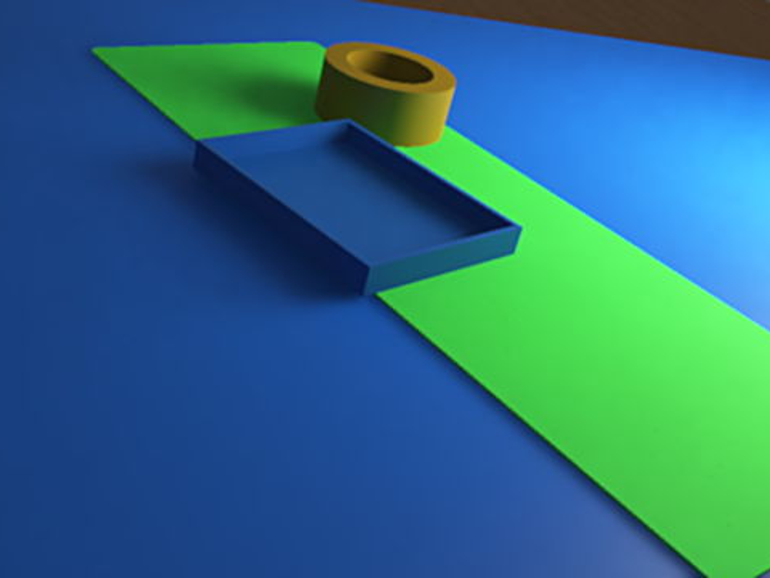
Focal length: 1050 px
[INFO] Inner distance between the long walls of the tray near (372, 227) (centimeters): 13.9
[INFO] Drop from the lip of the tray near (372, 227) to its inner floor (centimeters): 1.7
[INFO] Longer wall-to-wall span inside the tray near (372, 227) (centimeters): 17.8
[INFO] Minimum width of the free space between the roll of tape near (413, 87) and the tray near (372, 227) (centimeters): 2.0
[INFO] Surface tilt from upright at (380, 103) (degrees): 0
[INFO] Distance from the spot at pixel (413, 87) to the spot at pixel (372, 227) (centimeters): 18.4
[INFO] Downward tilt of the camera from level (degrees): 29
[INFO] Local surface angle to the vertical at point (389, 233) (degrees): 90
